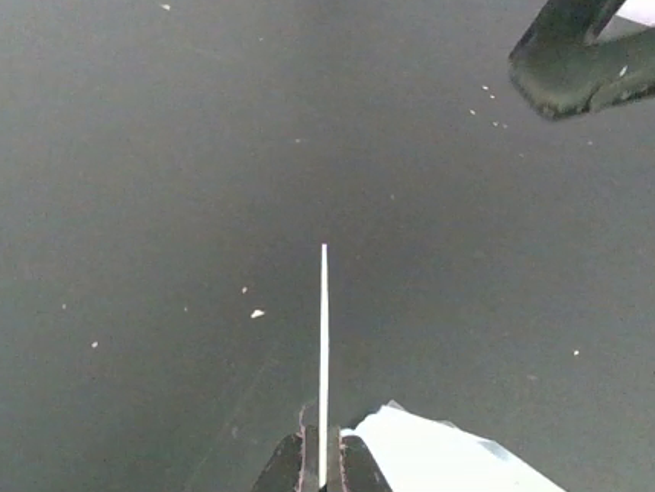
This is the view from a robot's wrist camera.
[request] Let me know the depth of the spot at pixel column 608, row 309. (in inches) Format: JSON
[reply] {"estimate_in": 12.4}
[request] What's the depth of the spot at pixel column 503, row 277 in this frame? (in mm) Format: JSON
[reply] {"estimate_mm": 329}
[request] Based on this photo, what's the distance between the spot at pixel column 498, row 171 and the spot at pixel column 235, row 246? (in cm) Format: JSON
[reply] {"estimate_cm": 18.2}
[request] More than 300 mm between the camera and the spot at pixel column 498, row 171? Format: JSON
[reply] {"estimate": true}
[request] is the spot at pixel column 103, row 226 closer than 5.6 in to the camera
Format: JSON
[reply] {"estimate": false}
